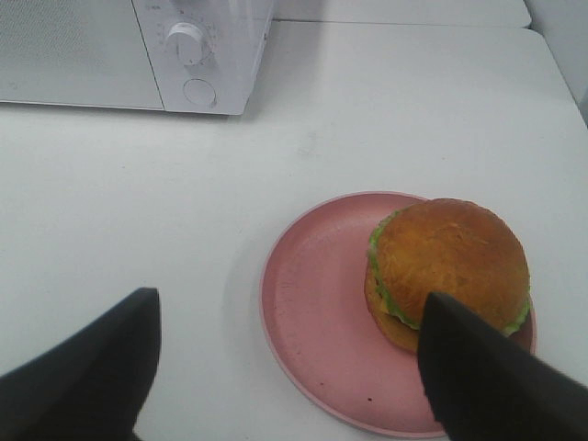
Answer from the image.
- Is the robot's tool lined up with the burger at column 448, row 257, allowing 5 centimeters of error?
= no
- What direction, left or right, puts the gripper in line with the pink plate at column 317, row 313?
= right
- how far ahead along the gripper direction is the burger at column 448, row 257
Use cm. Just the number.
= 14.7
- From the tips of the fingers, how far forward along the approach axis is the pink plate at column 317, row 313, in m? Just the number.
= 0.210
